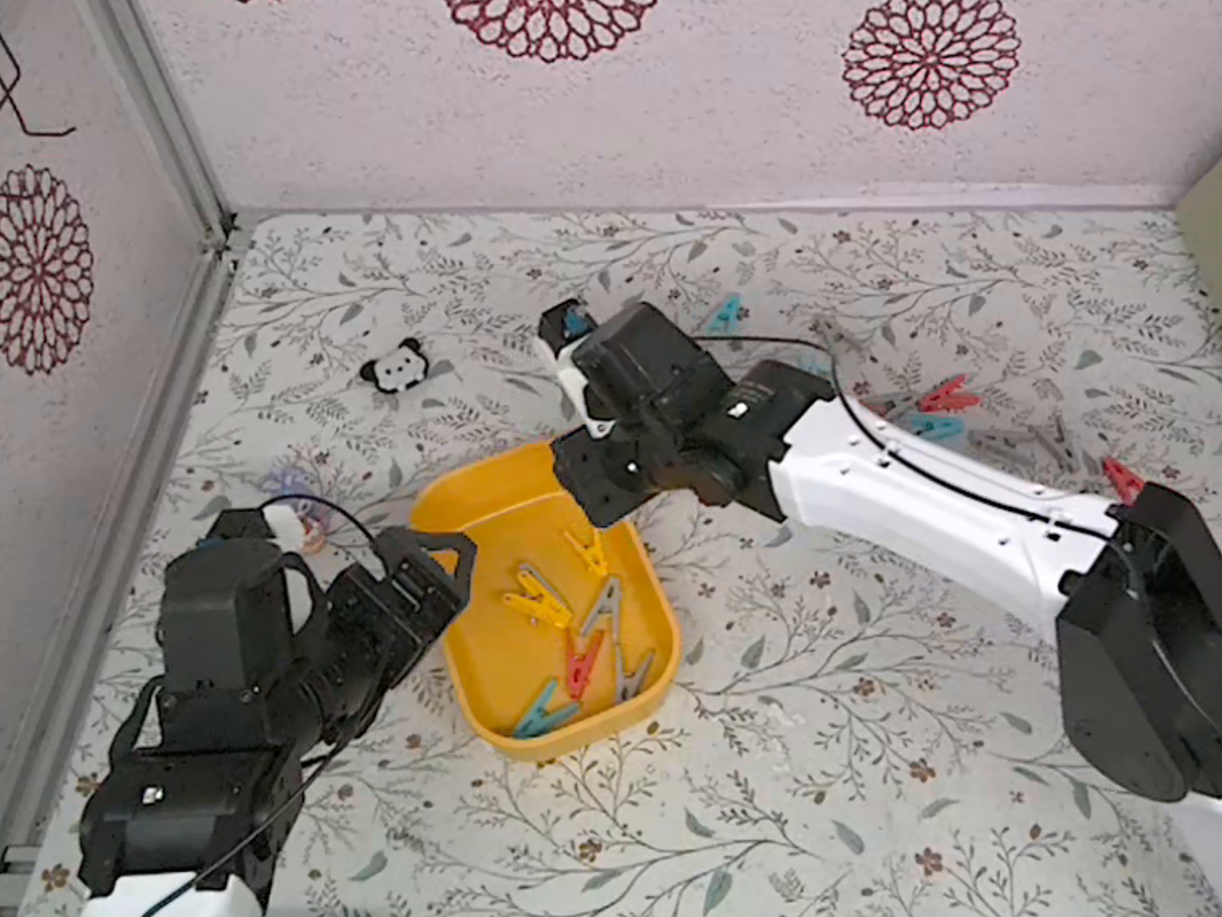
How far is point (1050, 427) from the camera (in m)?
1.075
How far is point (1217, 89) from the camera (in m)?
1.174
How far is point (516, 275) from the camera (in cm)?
119.9
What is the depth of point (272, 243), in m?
1.224
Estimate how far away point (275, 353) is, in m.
1.134
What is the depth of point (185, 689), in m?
0.579
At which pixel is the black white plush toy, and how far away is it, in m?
(393, 370), 1.090 m
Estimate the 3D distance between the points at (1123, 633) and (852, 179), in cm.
79.5
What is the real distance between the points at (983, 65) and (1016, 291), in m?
0.223
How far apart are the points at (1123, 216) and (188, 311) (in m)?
0.972
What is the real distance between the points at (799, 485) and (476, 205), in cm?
72.9
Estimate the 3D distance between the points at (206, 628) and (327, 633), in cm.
11.7
